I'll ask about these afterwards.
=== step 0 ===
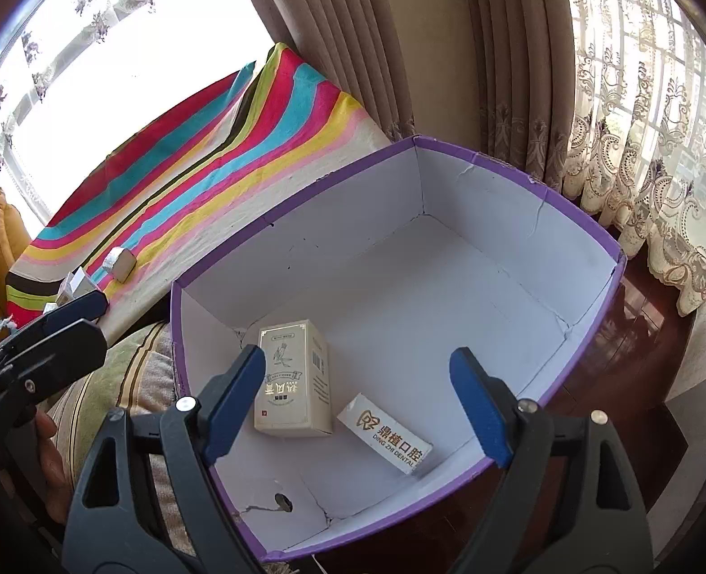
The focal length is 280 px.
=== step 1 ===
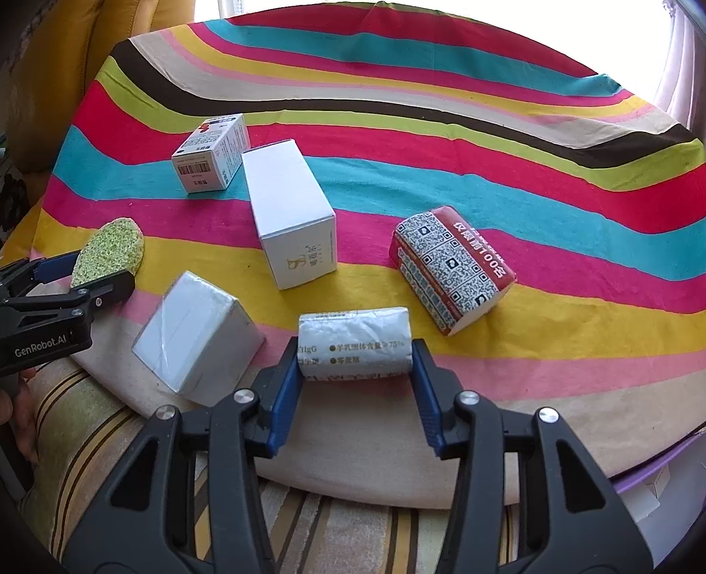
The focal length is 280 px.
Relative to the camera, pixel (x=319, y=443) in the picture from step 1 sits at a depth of one hundred five millimetres.
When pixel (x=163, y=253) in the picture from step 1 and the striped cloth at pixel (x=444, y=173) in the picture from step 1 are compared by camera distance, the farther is the striped cloth at pixel (x=444, y=173) in the picture from step 1.
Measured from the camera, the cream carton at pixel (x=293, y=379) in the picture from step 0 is two hundred four millimetres away.
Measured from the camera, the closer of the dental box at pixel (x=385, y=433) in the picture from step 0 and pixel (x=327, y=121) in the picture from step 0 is the dental box at pixel (x=385, y=433) in the picture from step 0.
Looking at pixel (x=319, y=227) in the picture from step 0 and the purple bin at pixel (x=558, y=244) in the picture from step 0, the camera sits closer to the purple bin at pixel (x=558, y=244) in the picture from step 0.
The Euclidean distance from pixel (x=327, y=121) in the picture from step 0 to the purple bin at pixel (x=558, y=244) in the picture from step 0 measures three hundred fifteen millimetres.
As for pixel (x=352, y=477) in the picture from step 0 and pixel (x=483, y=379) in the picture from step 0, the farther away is pixel (x=352, y=477) in the picture from step 0.
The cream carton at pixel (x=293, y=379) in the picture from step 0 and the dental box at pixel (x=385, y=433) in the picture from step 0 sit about eighty-three millimetres from each other.
